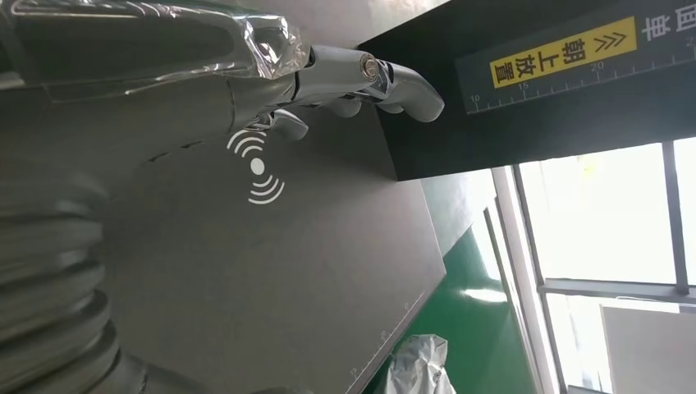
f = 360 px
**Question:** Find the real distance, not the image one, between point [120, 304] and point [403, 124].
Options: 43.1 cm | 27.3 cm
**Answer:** 27.3 cm

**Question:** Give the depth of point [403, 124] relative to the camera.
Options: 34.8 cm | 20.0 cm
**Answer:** 34.8 cm

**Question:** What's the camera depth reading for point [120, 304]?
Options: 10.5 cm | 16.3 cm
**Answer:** 16.3 cm

